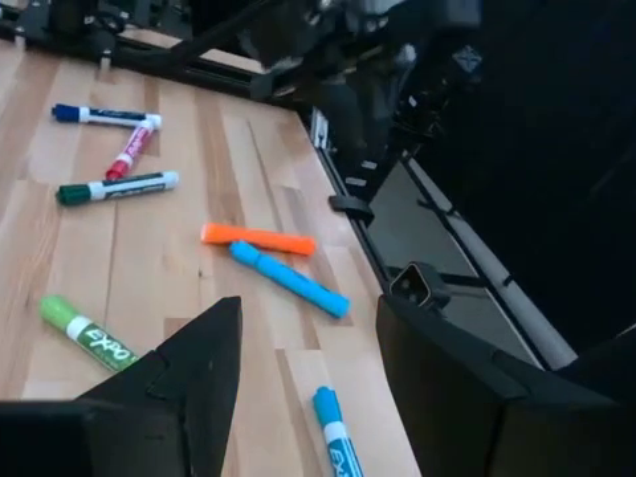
**Question:** Sideways, where's the orange marker at x=260, y=239 compared to the fingertips? Use cm.
**Answer:** Roughly 2.5 cm to the left.

**Question:** Still short of the orange marker at x=260, y=239 after the jaws advance 20 cm straight ahead? (yes/no)
**Answer:** yes

